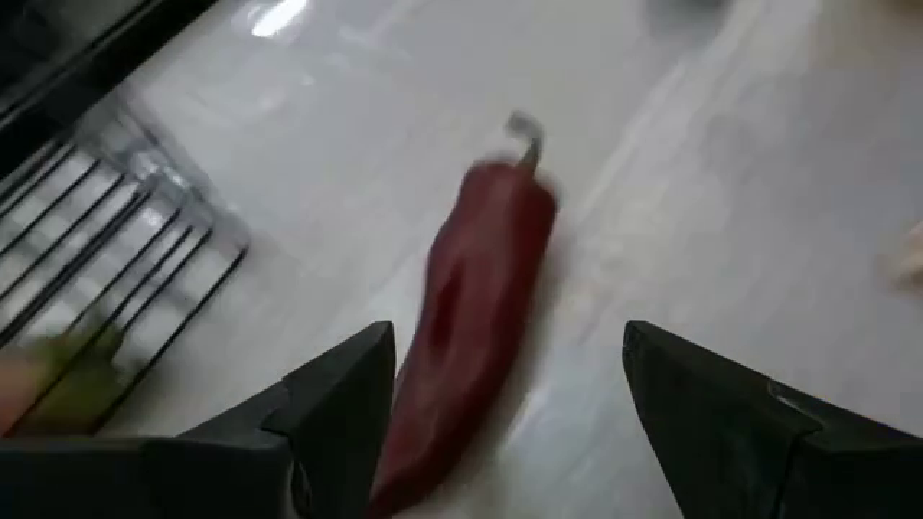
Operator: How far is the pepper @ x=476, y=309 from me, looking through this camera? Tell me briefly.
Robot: Estimated at 0.149 m.
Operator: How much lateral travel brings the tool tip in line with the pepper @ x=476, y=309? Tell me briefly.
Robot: 0.007 m to the left, roughly.
